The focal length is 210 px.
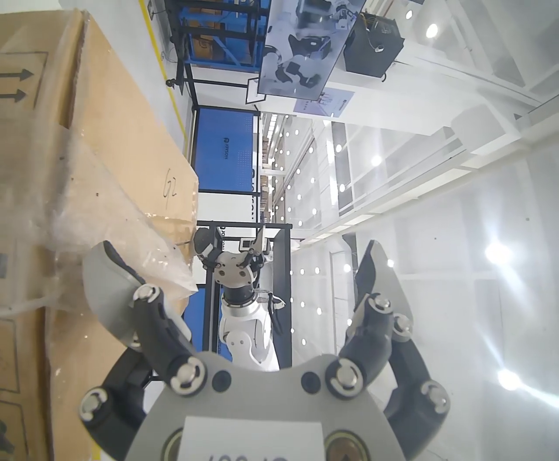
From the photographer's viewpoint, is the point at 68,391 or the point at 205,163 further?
the point at 205,163

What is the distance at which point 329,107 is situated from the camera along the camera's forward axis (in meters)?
3.429

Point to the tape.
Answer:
(87, 210)

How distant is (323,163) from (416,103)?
258.0 centimetres

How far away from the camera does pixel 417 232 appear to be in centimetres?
463.5

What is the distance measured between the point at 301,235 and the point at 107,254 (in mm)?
6343

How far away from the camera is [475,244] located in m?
3.905

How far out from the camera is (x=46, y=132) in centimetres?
7.6

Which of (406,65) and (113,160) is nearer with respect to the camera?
(113,160)

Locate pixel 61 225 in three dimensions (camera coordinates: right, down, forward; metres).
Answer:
(-0.086, -0.004, 0.083)

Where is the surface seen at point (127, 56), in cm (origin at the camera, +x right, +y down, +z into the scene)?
(-102.2, -130.3, 142.2)

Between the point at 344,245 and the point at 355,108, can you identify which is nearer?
the point at 355,108

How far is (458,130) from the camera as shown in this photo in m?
3.557

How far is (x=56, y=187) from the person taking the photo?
0.267ft

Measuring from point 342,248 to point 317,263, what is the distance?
911mm

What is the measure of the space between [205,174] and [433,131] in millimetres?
4351

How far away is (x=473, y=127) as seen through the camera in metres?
3.392

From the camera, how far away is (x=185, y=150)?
3.118 meters
